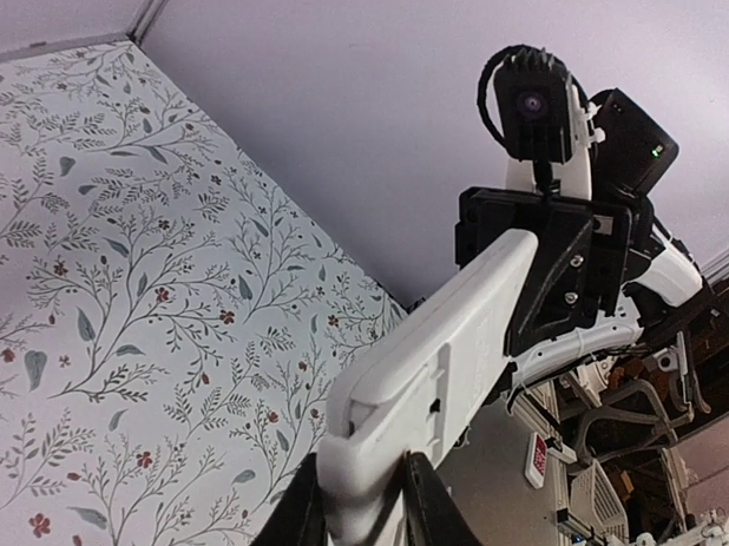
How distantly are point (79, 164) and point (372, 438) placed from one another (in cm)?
44.5

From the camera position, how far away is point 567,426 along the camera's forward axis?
1631 millimetres

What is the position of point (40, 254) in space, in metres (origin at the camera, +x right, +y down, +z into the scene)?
(-0.291, -0.015, 0.281)

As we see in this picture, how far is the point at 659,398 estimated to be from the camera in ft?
4.39

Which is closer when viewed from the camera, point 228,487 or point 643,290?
point 228,487

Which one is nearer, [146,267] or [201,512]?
[201,512]

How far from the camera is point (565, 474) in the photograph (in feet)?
2.65

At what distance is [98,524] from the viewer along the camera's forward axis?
8.25 inches

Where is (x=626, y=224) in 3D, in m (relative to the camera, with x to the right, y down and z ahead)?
(0.139, -0.025, 0.181)

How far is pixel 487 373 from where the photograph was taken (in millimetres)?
137

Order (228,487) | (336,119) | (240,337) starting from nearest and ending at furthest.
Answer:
(228,487) → (240,337) → (336,119)

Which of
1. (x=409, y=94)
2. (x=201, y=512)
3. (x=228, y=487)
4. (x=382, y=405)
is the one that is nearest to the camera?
(x=382, y=405)

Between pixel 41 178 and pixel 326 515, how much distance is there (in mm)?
422

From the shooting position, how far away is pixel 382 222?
674 millimetres

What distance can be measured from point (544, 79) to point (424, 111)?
1.459ft

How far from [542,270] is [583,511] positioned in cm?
113.4

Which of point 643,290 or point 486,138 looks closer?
point 643,290

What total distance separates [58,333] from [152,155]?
269 mm

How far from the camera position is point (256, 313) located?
446 mm

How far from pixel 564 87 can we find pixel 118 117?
0.51 m

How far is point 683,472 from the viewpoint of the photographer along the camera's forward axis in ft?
7.33

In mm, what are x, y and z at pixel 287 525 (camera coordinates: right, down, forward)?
(-14, 46, 62)

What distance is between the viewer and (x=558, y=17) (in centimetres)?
44.5
